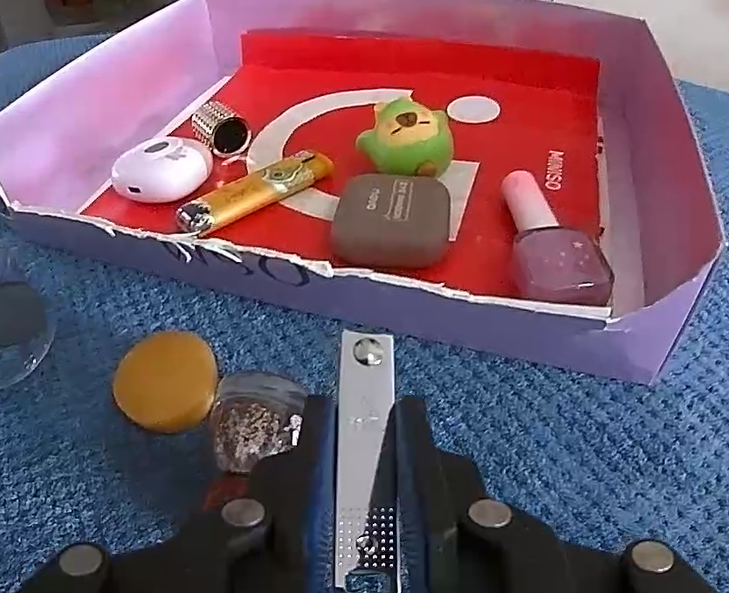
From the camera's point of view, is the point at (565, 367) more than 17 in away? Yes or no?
no
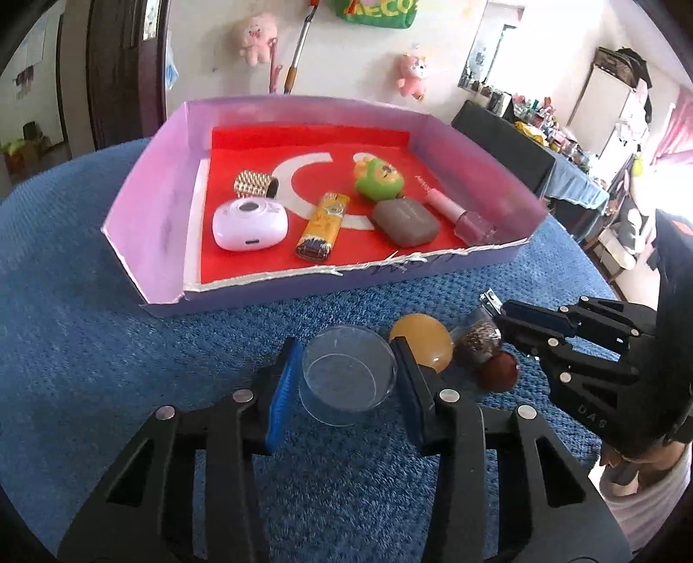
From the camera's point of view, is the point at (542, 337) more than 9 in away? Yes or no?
no
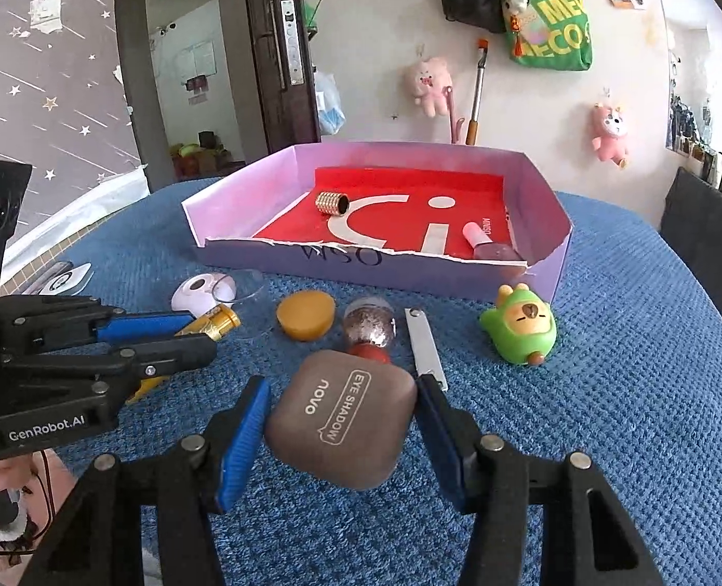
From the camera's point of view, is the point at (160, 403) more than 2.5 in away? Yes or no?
yes
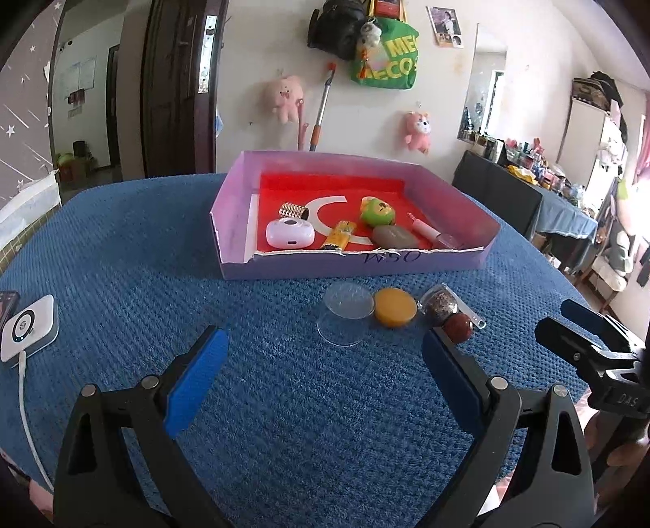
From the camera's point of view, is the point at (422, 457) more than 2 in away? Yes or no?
yes
